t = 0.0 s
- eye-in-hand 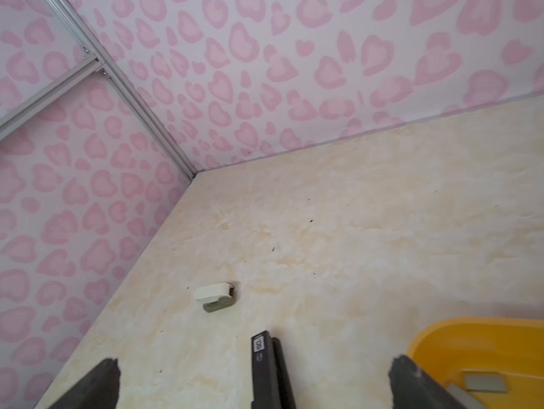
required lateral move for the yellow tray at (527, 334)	right
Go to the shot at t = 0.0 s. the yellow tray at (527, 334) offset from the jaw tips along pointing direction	3 inches
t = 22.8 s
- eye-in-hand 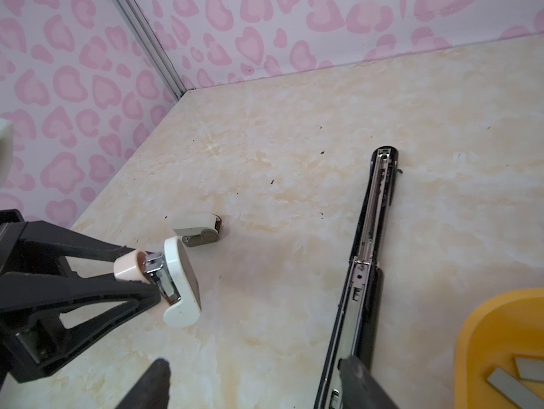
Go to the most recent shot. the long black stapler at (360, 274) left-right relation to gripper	right
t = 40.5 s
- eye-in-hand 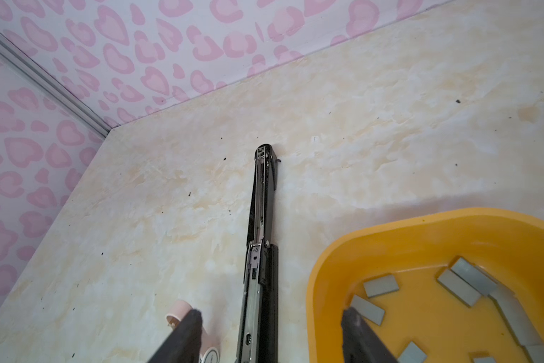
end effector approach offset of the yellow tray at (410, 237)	3 inches
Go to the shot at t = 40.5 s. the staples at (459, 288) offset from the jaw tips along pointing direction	3 inches
